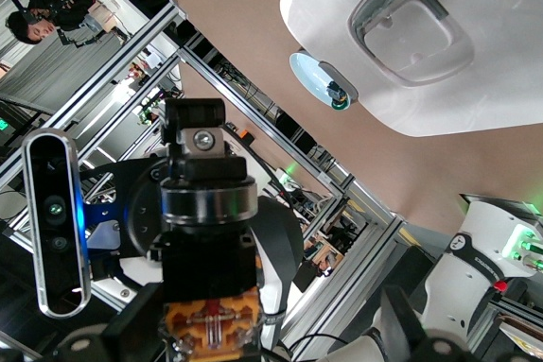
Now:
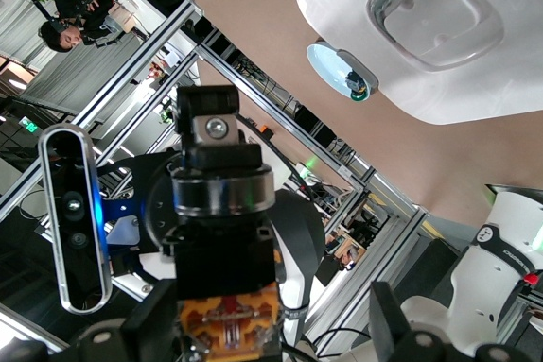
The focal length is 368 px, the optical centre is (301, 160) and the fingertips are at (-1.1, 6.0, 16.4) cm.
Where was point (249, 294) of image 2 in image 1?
[231, 298]
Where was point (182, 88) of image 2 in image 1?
[168, 97]
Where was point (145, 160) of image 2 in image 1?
[128, 166]
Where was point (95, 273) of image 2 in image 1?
[71, 277]
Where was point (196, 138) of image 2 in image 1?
[183, 149]
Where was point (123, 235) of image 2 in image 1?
[103, 240]
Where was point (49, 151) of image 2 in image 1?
[31, 156]
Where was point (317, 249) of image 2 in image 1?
[295, 256]
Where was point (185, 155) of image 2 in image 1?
[172, 165]
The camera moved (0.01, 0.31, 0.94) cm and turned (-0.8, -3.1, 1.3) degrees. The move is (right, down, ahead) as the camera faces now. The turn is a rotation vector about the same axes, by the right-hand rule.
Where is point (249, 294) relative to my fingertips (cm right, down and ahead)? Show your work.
In image 1: (231, 298)
Lens distortion: small
With the camera's turn undone = (231, 298) rotated by (0.8, 3.1, -1.3) degrees = (255, 292)
Disparity in x = 255 - 249 = 6 px, too small to triangulate
Depth ≈ 13.4 cm
Right of the camera = (x - centre x) · depth / focal length = (249 - 301) · 13.4 / 368 = -1.9 cm
Down from the camera = (y - centre y) · depth / focal length = (294 - 160) · 13.4 / 368 = 4.9 cm
From the fingertips = (right, down, depth) - fingertips = (-1.9, 4.9, 13.4) - (-1.1, 6.0, 16.4) = (-0.8, -1.1, -3.0) cm
Between the fingers? maybe
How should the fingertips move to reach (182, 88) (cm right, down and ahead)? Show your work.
In image 1: (168, 97)
Lens distortion: small
With the camera's turn undone = (168, 97) rotated by (0.8, 3.1, -1.3) degrees = (188, 96)
Disparity in y = 96 - 88 = 8 px, too small to triangulate
Depth ≈ 15.8 cm
Right of the camera = (x - centre x) · depth / focal length = (182 - 301) · 15.8 / 368 = -5.1 cm
Down from the camera = (y - centre y) · depth / focal length = (88 - 160) · 15.8 / 368 = -3.1 cm
From the fingertips = (right, down, depth) - fingertips = (-5.1, -3.1, 15.8) - (-1.1, 6.0, 16.4) = (-4.0, -9.1, -0.6) cm
Between the fingers? no
